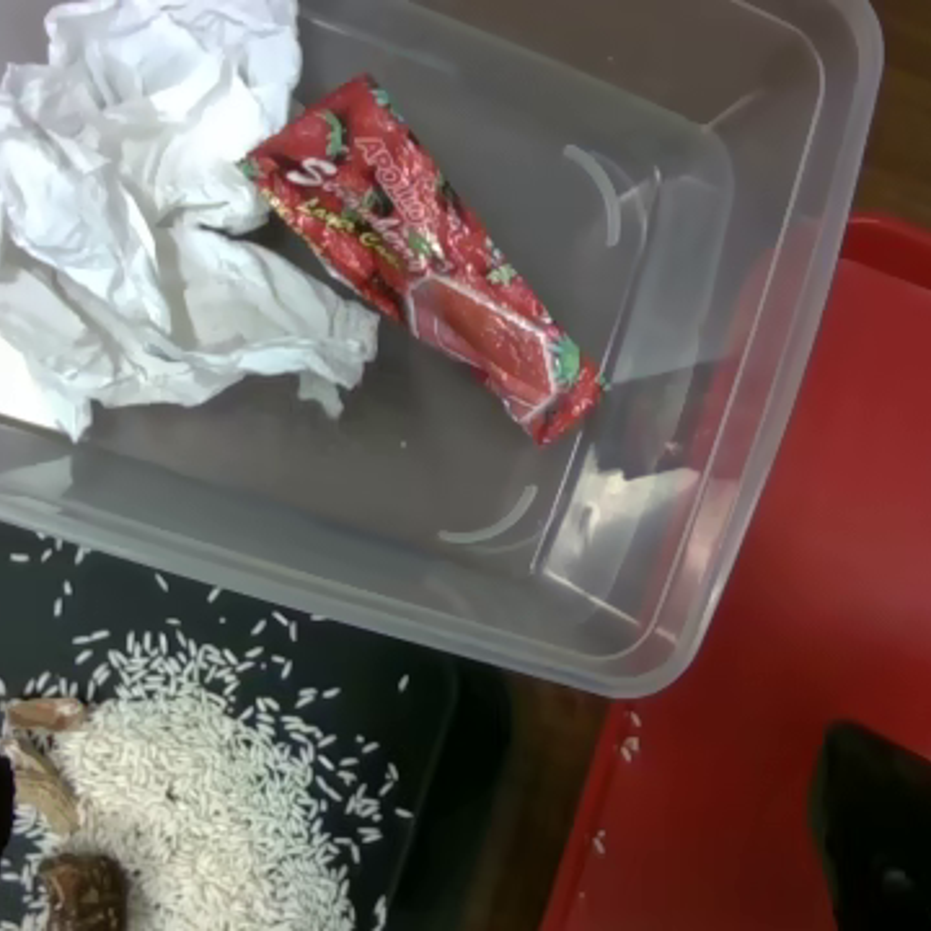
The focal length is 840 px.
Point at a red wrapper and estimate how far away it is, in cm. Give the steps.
Position in the image: (347, 177)
Endpoints: (302, 116), (547, 440)
Apparent span = √((547 − 302)² + (440 − 116)²) = 406 px
Real span ≈ 13.2 cm
Distance from the camera = focal length × real span / apparent span = 840 × 13.2 / 406 = 27.3 cm
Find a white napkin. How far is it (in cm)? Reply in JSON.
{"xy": [146, 309], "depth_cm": 24.3}
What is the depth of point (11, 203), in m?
0.23
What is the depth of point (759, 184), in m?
0.24
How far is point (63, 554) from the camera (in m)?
0.28
